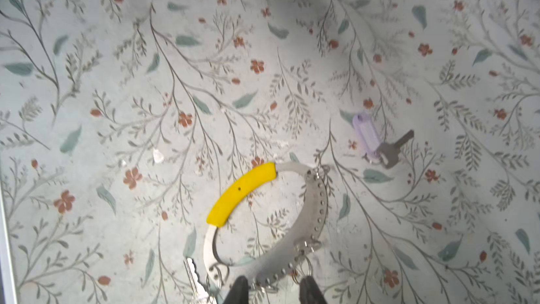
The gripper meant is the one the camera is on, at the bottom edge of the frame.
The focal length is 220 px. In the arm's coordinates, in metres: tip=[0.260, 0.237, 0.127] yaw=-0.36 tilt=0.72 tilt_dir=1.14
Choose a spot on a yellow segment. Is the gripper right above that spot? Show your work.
Yellow segment: at (262, 173)
Going straight down, the gripper lands at: (265, 252)
Error right in the image ≈ -0.004 m
Error up in the image ≈ 0.070 m
Image right, in the arm's axes = (cos(yaw), sin(yaw)) = (cos(-0.36), sin(-0.36)) = (0.936, -0.352)
Image up, in the arm's axes = (-sin(yaw), cos(yaw)) = (0.352, 0.936)
Move = error right * image right + error up * image up = -0.004 * (0.936, -0.352) + 0.070 * (0.352, 0.936) = (0.021, 0.067) m
Goal = tip + move = (0.260, 0.237) + (0.021, 0.067) = (0.281, 0.304) m
Length of the move = sqrt(0.021^2 + 0.067^2) = 0.070 m
Lined up (within 0.02 m)? 0.070 >= 0.02, so no
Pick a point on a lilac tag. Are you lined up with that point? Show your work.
Lilac tag: at (364, 128)
Going straight down, the gripper lands at: (265, 252)
Error right in the image ≈ 0.103 m
Error up in the image ≈ 0.115 m
Image right, in the arm's axes = (cos(yaw), sin(yaw)) = (cos(-0.36), sin(-0.36)) = (0.936, -0.352)
Image up, in the arm's axes = (-sin(yaw), cos(yaw)) = (0.352, 0.936)
Move = error right * image right + error up * image up = 0.103 * (0.936, -0.352) + 0.115 * (0.352, 0.936) = (0.137, 0.071) m
Goal = tip + move = (0.260, 0.237) + (0.137, 0.071) = (0.397, 0.308) m
Length of the move = sqrt(0.137^2 + 0.071^2) = 0.154 m
Lined up (within 0.02 m)? 0.154 >= 0.02, so no
